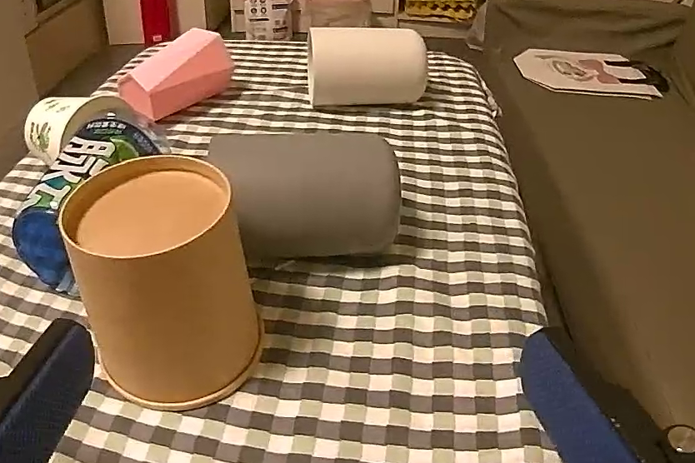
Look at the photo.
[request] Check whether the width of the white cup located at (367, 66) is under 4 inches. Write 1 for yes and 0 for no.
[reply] 1
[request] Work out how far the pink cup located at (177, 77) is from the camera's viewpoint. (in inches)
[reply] 16.7
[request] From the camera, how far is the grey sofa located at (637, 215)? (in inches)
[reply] 25.2
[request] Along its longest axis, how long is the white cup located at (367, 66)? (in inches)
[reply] 4.1
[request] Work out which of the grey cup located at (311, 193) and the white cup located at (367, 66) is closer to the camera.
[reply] grey cup
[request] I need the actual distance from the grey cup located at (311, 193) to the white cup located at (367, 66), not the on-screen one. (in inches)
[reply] 7.9
